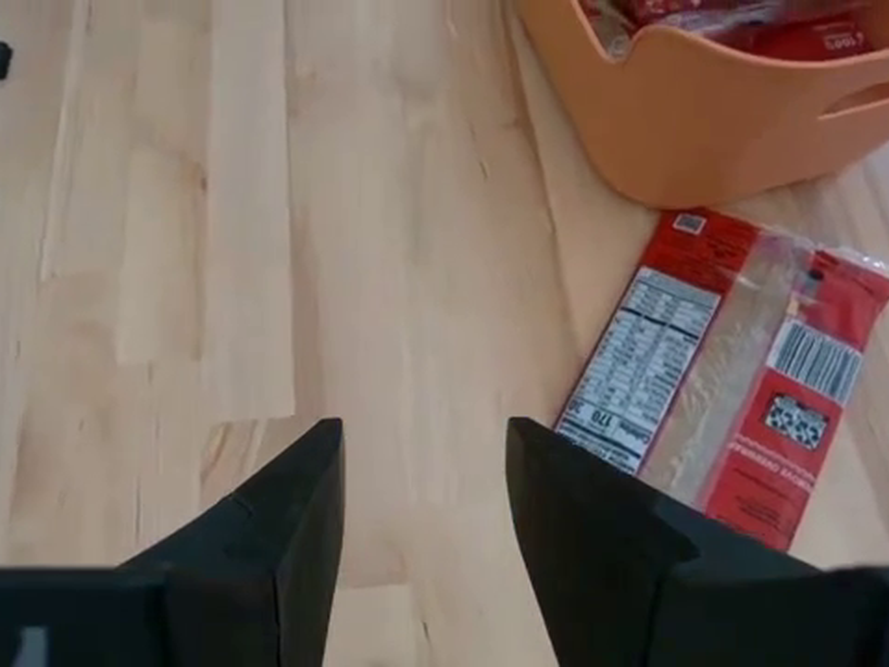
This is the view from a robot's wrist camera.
(1) What vertical jog, in the end effector's frame, puts the fingertips in line with the orange basket seen at (715, 123), in inches?
Solution: Up 2.0 inches.
(2) How far must the jaws travel forward to reach the level of the orange basket seen at (715, 123), in inches?
Solution: 5.9 inches.
(3) Exercise: find the lateral displacement from the fingertips to the orange basket seen at (715, 123). (Unit: inches)
Solution: Right 4.8 inches.
